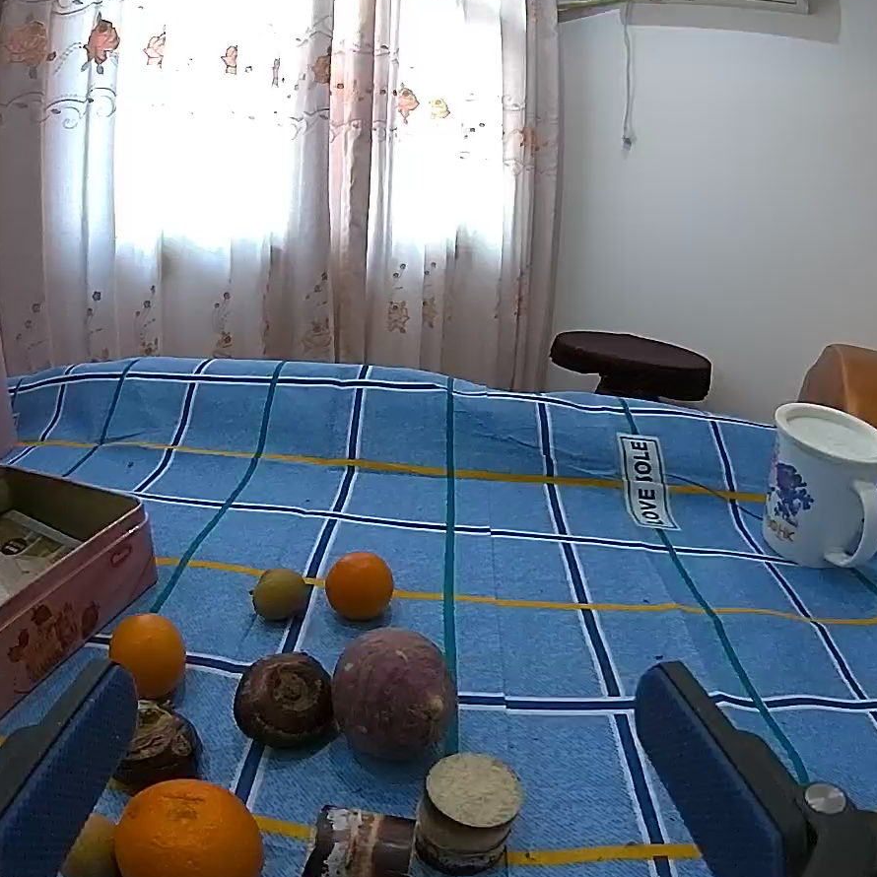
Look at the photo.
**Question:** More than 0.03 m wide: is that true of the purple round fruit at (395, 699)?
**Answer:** yes

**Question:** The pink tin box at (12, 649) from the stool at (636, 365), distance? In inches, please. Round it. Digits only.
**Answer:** 80

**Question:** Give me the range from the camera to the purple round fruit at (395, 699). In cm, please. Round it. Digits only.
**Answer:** 20

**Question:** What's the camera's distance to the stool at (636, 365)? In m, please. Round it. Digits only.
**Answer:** 1.90

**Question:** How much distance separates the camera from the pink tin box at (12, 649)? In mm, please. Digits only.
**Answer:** 226

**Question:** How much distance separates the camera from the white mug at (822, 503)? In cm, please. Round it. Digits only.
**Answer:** 34

